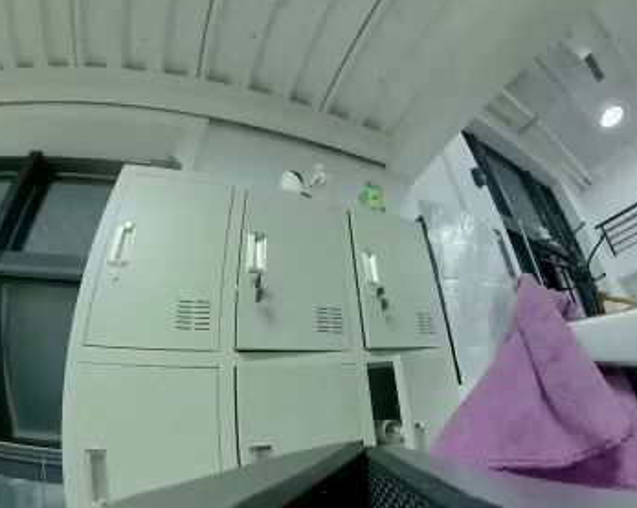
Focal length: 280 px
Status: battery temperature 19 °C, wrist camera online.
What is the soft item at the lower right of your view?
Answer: A purple cloth
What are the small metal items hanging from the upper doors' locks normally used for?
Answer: Locking and unlocking the doors
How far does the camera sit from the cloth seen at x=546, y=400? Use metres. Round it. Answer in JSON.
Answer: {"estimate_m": 0.1}
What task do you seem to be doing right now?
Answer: No clear task is visible; your camera is just facing some furniture and a cloth.
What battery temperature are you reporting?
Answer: 19 °C
